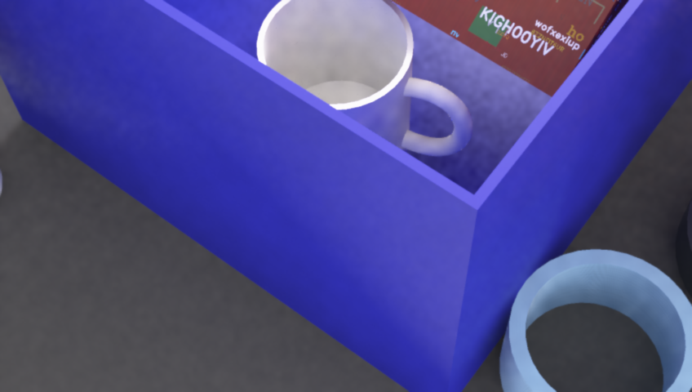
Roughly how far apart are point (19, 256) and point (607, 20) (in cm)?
33.5

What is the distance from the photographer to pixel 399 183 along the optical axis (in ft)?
1.363

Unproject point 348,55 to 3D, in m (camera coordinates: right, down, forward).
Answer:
(0.001, -0.079, 0.654)

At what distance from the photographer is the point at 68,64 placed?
0.549 m

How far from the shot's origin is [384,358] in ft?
1.893

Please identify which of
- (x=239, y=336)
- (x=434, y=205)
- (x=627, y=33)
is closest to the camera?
(x=434, y=205)

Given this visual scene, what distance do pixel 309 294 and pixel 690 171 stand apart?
0.233 metres

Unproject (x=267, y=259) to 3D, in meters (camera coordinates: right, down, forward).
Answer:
(-0.039, 0.032, 0.578)

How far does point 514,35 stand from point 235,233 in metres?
0.169

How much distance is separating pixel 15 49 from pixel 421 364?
0.845 ft

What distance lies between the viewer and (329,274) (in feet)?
1.760

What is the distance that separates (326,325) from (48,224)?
17.0cm

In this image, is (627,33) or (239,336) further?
(239,336)

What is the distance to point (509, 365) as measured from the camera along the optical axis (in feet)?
1.841

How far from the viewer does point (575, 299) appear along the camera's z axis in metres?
0.608

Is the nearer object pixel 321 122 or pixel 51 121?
pixel 321 122

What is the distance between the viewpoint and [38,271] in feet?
2.062

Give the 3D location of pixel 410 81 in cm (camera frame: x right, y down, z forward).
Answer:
(3.3, -5.8, 58.6)

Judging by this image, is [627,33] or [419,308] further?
[419,308]

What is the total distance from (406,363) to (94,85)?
200mm

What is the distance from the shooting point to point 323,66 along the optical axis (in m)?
0.662

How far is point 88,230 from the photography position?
640mm

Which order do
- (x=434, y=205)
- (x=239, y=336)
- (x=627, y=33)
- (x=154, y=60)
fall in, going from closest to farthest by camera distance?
(x=434, y=205) → (x=627, y=33) → (x=154, y=60) → (x=239, y=336)
